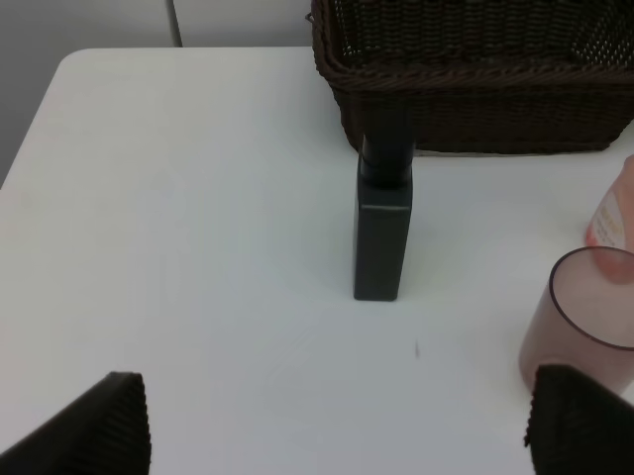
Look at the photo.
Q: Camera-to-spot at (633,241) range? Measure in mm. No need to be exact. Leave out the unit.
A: 420
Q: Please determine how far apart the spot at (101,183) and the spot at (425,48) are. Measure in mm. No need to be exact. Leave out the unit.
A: 349
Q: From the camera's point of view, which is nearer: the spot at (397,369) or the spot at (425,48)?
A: spot at (397,369)
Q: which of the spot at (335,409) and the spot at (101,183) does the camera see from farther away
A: spot at (101,183)
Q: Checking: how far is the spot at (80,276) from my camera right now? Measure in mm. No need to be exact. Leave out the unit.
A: 468
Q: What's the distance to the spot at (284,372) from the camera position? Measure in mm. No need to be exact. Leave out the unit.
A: 412
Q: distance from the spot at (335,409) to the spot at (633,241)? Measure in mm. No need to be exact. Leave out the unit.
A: 235
